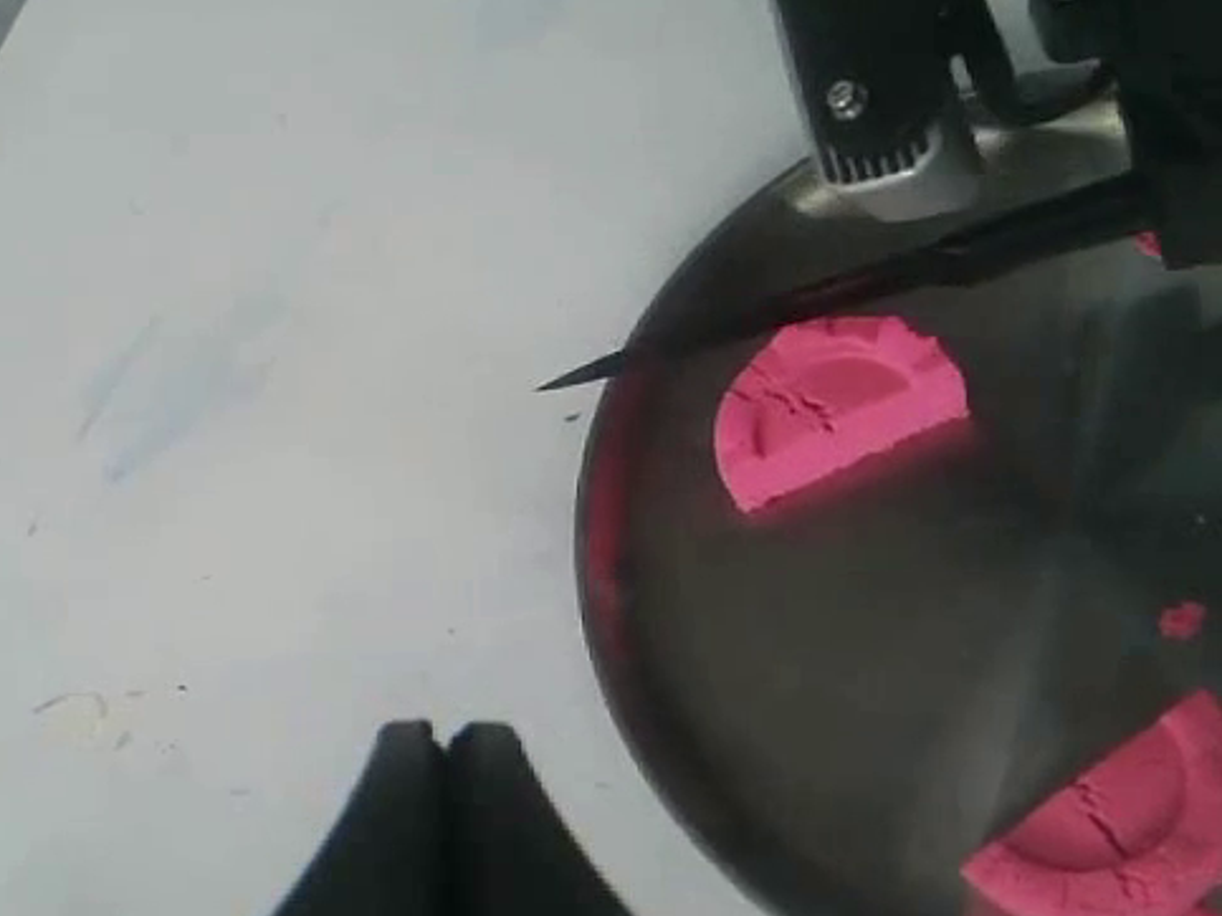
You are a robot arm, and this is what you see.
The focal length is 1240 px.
Length of the pink dough located at (833, 393) (longest side) (inches)?
Answer:
2.5
Is the pink dough located at (833, 393)'s width under 4 inches? True or false?
Answer:
True
From this vantage point, how far off is the pink dough located at (833, 393) (inches)?
Answer:
13.6
